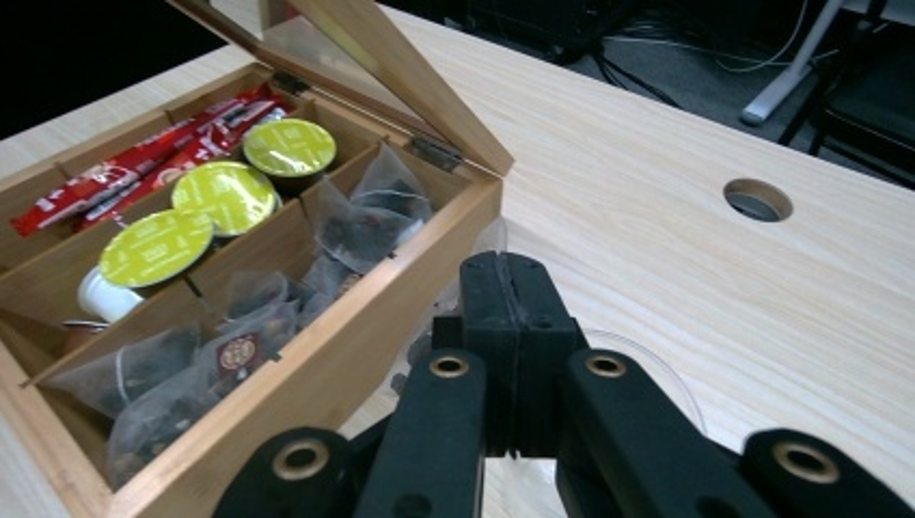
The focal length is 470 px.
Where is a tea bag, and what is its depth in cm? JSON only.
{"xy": [108, 383], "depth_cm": 19.8}
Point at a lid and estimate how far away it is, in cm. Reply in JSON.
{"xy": [227, 191], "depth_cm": 26.7}
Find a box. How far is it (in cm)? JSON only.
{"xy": [309, 387], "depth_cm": 20.5}
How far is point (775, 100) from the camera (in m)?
1.562
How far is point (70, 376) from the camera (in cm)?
19.4
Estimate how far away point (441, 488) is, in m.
0.050
